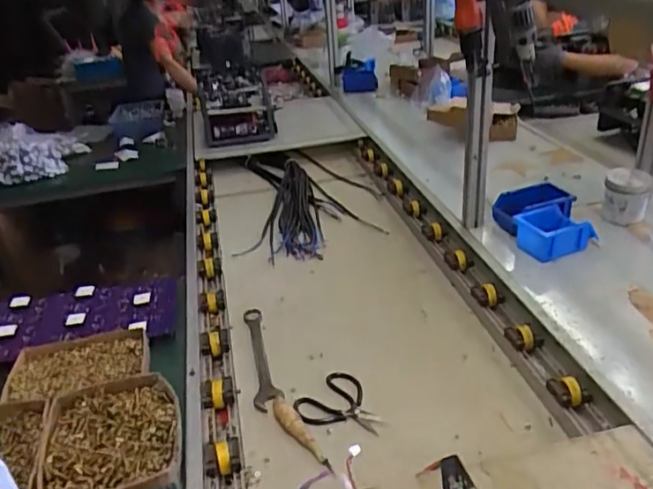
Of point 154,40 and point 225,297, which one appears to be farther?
point 154,40

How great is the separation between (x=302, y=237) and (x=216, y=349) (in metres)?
0.56

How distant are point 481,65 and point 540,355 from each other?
0.67 m

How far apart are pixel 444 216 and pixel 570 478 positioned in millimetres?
850

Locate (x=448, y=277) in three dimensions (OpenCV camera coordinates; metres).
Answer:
(0.284, 0.077, 1.356)

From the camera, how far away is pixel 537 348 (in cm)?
106.0

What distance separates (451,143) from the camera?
7.198ft

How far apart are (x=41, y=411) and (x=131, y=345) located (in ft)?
0.59

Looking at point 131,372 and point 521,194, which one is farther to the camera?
point 521,194

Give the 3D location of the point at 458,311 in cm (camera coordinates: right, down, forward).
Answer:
(28.6, 14.4, 126.4)

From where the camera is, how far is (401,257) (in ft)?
4.84

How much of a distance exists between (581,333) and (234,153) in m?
1.41

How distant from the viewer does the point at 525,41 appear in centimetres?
106.7

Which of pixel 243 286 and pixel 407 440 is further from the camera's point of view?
pixel 243 286

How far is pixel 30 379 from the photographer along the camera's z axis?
964 mm

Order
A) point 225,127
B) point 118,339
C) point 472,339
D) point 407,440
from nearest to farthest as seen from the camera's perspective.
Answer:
point 407,440
point 118,339
point 472,339
point 225,127

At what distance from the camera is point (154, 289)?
1172 millimetres

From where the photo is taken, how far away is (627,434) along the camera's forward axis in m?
0.81

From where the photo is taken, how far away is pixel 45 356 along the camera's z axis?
1019 mm

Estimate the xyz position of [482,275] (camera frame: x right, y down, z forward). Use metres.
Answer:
(0.355, 0.071, 1.330)

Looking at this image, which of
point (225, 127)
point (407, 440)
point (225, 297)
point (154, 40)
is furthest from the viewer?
point (154, 40)

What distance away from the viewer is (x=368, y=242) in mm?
1556

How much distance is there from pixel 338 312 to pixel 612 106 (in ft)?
4.70
